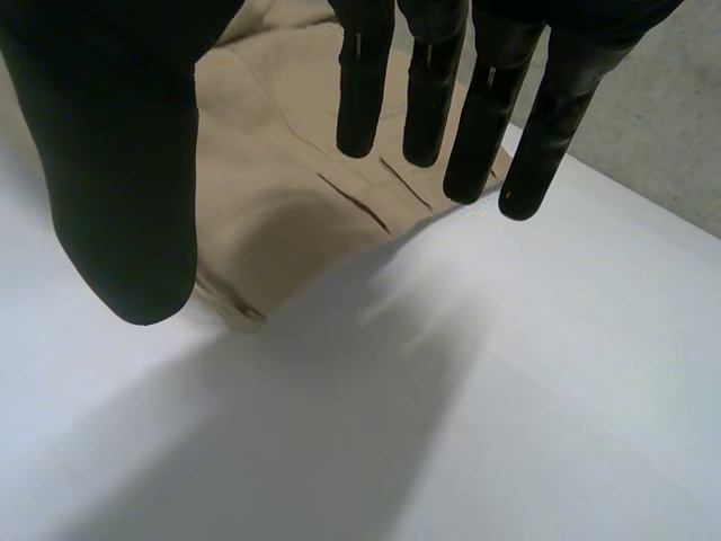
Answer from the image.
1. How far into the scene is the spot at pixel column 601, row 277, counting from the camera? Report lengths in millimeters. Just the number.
475
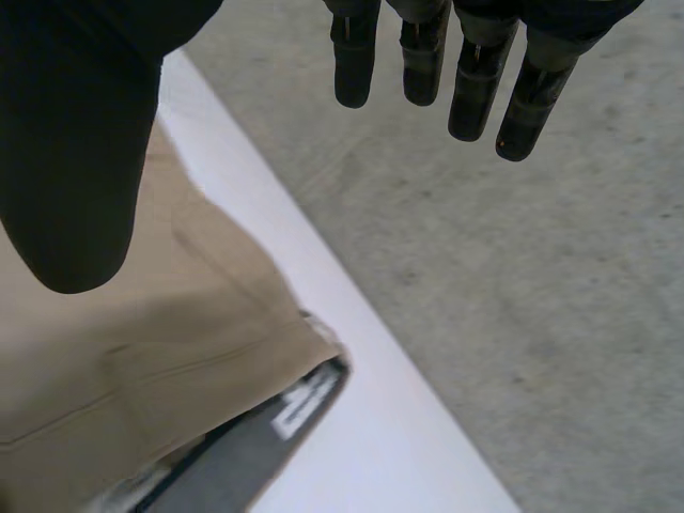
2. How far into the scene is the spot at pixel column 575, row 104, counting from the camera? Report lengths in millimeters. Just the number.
525
